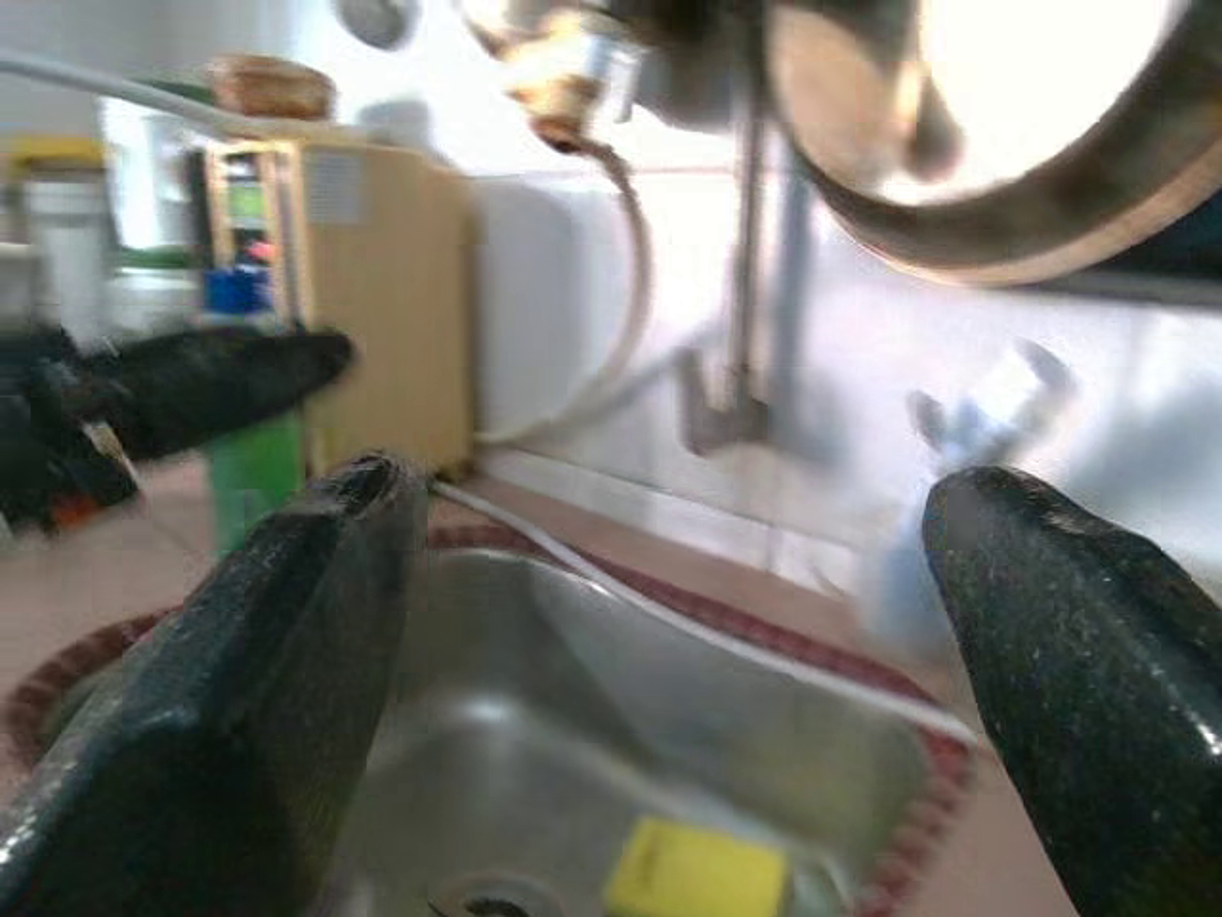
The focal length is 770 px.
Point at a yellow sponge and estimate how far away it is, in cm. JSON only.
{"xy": [680, 870], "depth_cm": 46.6}
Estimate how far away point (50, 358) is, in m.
0.226
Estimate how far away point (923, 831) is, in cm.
32.4
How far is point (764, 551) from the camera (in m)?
0.565
